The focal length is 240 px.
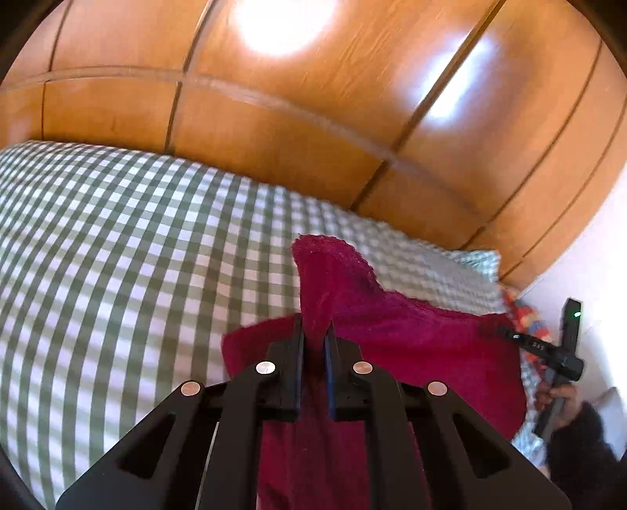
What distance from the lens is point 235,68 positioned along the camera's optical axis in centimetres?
27.5

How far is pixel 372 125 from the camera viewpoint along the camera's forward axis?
1.221ft

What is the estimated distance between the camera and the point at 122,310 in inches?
6.53

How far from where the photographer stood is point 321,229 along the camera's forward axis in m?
0.364

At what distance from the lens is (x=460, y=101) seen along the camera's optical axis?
1.063 ft

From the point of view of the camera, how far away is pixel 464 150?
404 mm

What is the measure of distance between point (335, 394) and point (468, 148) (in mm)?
544

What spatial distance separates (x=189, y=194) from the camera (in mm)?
283

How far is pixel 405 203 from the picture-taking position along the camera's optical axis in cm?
50.1

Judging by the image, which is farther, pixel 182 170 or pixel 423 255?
pixel 423 255

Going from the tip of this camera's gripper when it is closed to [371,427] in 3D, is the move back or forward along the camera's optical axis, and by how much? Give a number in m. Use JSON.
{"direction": "back", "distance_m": 0.077}

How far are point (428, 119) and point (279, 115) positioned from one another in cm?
27.4

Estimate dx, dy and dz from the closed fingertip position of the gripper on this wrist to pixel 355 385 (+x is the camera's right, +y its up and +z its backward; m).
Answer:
(0.014, -0.006, 0.058)

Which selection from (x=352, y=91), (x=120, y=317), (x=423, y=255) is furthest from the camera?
(x=423, y=255)

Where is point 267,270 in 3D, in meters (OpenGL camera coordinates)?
(-0.054, -0.009, -0.277)

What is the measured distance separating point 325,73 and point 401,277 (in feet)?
1.189

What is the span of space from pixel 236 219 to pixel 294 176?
18.5 cm

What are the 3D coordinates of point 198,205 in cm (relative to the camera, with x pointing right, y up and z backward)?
(-14.8, 7.2, -28.0)

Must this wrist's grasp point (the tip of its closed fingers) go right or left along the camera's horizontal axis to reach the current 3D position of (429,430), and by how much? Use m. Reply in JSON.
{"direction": "right", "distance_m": 0.034}

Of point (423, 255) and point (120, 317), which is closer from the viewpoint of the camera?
point (120, 317)

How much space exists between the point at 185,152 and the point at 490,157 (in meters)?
0.645

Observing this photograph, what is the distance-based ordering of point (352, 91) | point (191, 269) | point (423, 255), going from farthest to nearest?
point (423, 255), point (352, 91), point (191, 269)

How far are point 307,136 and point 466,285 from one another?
0.509m

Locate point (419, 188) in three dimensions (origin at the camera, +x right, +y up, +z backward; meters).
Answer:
(0.230, 0.160, -0.475)

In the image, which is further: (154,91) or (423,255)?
(423,255)

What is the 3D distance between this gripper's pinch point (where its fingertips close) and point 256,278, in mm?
148

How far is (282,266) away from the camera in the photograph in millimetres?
290
